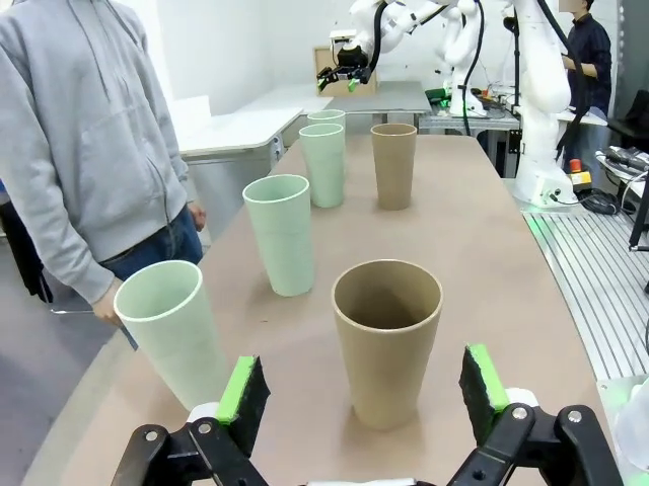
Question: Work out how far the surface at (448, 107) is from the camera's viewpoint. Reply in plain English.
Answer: The image puts the surface at (448, 107) at a depth of 2.23 m.

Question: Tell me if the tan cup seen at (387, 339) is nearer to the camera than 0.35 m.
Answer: yes

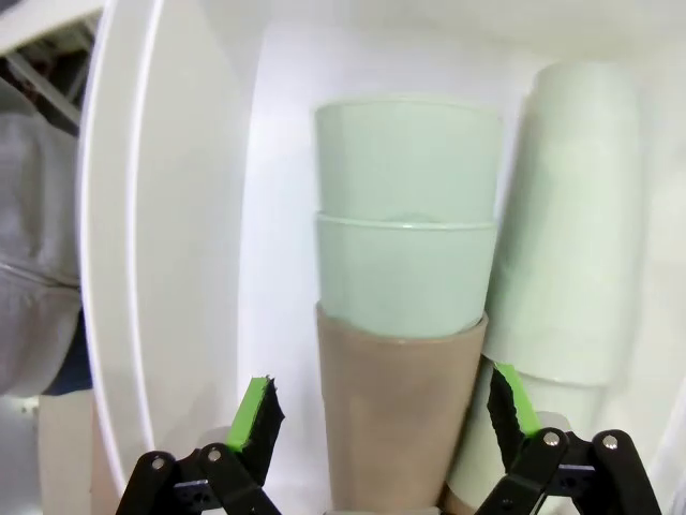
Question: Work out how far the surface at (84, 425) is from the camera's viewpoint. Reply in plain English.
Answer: The image puts the surface at (84, 425) at a depth of 1.20 m.

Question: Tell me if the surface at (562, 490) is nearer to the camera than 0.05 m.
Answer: no

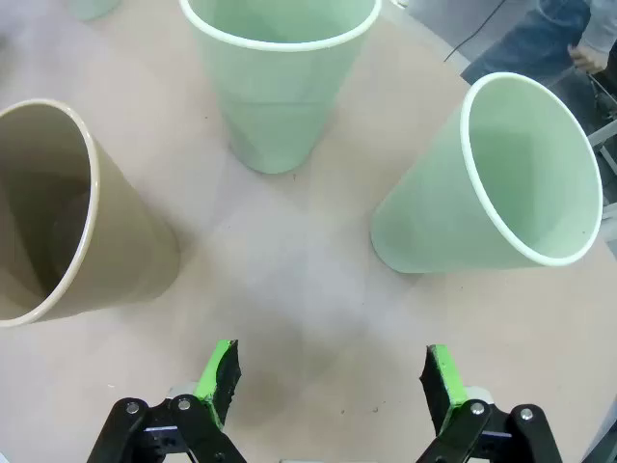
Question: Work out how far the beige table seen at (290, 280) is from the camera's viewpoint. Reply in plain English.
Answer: The image puts the beige table seen at (290, 280) at a depth of 0.25 m.

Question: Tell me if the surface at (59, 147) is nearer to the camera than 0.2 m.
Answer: yes

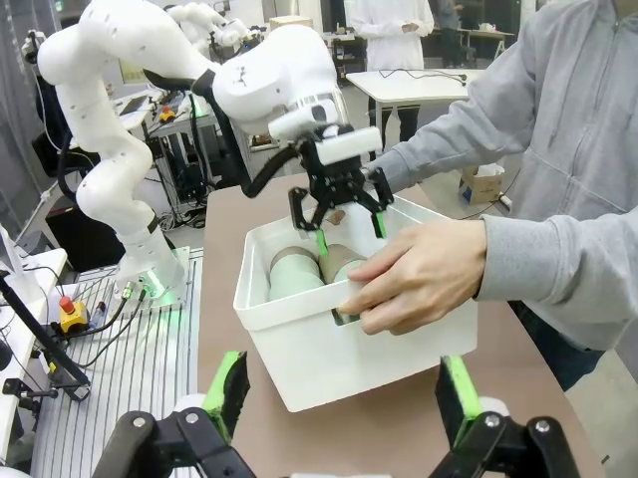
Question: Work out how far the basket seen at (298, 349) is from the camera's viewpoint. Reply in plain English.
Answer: The image puts the basket seen at (298, 349) at a depth of 0.37 m.

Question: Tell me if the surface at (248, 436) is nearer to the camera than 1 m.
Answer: yes

